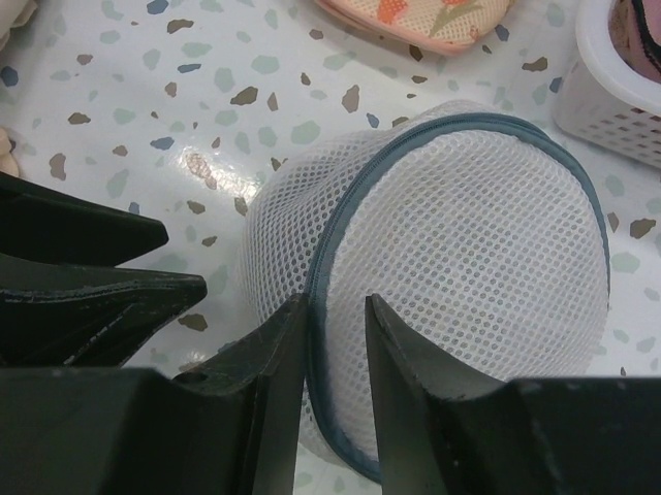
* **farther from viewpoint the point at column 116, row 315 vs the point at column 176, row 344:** point at column 176, row 344
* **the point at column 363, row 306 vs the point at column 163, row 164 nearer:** point at column 363, row 306
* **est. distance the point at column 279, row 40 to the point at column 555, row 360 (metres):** 0.267
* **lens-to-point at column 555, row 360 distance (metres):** 0.189
